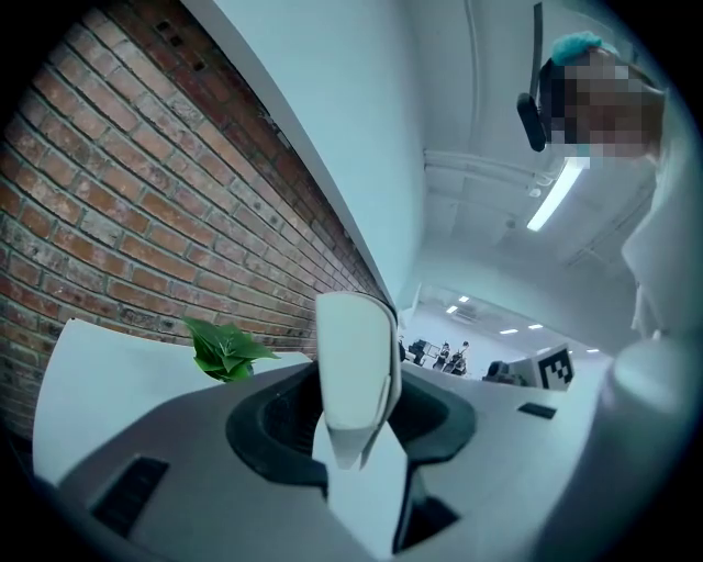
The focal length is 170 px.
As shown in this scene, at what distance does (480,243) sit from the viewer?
2.598m

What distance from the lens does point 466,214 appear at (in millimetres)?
2272

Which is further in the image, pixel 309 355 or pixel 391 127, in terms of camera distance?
pixel 309 355

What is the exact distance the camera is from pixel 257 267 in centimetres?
57.4

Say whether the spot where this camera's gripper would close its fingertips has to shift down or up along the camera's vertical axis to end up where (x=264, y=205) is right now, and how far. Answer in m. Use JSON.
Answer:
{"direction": "up", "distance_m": 0.316}

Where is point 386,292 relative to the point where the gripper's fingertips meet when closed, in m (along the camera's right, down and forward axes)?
(0.408, 0.092, 1.840)

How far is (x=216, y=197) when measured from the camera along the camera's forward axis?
14.65 inches

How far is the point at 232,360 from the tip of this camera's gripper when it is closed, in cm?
22.2

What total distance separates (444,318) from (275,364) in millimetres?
5839

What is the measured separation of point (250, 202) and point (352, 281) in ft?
3.048

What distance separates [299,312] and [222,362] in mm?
684

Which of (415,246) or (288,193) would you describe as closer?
(288,193)

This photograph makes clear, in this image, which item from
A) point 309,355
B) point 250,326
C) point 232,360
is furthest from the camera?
point 309,355

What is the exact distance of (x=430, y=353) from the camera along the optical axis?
15.934 feet

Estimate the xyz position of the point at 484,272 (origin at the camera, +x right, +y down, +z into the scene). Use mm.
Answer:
(2353, -134, 2456)

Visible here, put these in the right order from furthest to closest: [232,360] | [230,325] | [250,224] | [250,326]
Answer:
[250,326] → [250,224] → [230,325] → [232,360]

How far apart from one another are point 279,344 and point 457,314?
19.213ft

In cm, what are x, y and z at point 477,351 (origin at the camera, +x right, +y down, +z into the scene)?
(417.3, 237.5, 446.6)

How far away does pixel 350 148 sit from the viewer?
0.572 meters

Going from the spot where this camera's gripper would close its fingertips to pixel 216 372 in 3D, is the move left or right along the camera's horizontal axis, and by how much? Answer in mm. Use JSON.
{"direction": "left", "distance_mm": 204}

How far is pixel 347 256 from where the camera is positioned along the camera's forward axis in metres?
1.106

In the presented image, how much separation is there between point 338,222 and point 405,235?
1068 millimetres

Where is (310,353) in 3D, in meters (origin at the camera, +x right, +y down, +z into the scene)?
(-0.288, 0.520, 1.093)

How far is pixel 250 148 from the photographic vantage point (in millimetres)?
390

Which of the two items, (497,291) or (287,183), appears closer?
(287,183)

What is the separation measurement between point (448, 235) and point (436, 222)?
1.338 ft

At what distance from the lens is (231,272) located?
19.32 inches
